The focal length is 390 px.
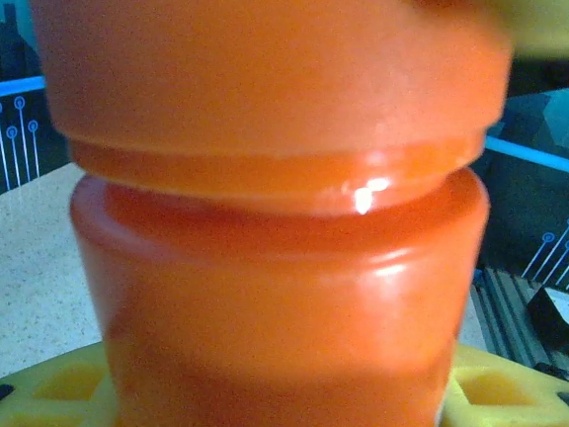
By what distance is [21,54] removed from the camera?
50.1cm

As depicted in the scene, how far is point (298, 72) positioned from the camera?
3.6cm

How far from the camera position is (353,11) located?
0.035m

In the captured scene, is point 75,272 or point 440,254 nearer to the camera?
point 440,254

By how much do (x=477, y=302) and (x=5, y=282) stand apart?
2.088ft

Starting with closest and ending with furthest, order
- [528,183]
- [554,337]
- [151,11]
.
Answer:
[151,11]
[554,337]
[528,183]

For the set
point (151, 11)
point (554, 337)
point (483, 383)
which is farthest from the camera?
point (554, 337)

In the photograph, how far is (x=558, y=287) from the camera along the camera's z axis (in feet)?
2.186

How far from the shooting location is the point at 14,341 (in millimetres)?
356

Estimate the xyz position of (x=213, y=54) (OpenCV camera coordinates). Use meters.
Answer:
(-0.007, -0.015, 0.036)

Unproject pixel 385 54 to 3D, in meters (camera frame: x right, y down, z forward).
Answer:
(0.010, -0.015, 0.037)

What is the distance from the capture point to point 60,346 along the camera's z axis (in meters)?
0.363

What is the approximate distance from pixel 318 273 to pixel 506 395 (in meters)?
0.048

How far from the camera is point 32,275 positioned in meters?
0.429

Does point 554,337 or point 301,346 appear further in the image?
point 554,337

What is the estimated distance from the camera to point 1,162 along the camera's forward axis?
52.5 cm

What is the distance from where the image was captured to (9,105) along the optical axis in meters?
0.510

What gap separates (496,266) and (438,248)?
2.388ft

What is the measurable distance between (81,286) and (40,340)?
8.0 cm

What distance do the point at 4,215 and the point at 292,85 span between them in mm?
598

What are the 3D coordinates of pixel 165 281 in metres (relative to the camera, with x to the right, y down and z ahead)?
(-0.013, 0.008, 0.043)

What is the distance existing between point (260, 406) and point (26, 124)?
641 millimetres

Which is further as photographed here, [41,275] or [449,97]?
[41,275]
